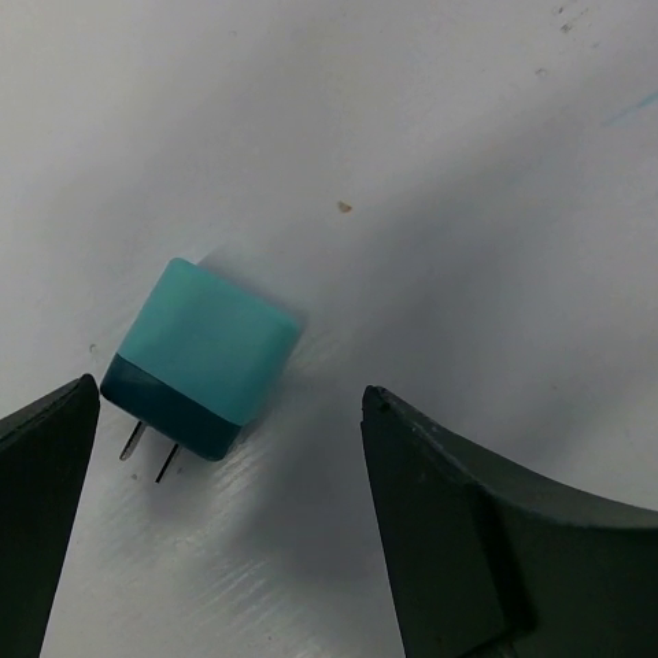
Work out how far left or right the plug is from the claw. Give it in meters.
-> left 0.008 m
Approach-axis distance from fingertips to the plug, please. Give it in meters.
-> 0.005 m
